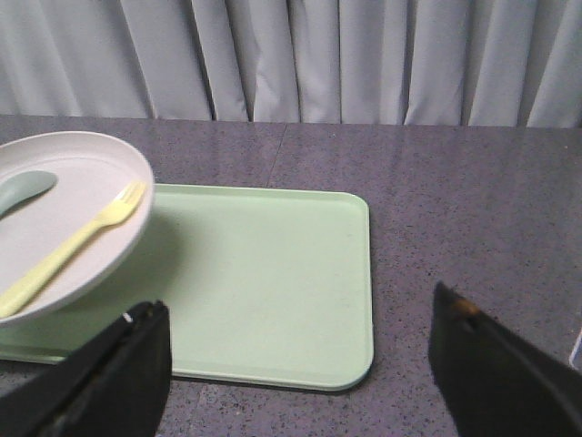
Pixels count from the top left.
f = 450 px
If the robot shifts sideways to the camera's left, does it go toward or away from the plate located at [94, 164]?
A. away from B. toward
-> B
Reading the camera's view from left to right, is the gripper reached after the grey-green spoon located at [27, 184]?
A. no B. yes
-> B
To bring the grey-green spoon located at [27, 184] within the gripper's grasp, should the gripper travel toward the camera image's right side?
A. yes B. no
-> B
Looking at this photo's reflection in a mirror, which side of the picture is the plate located at [94, 164] on, left or right?
A. left B. right
-> B
